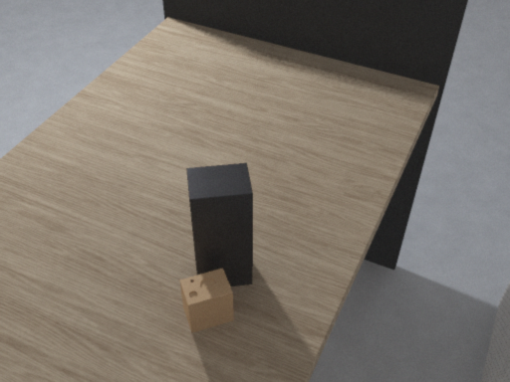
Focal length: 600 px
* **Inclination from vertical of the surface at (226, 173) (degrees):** 90
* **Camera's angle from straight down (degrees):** 46
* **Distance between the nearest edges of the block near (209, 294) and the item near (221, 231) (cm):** 1.7
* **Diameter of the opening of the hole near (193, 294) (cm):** 1.3
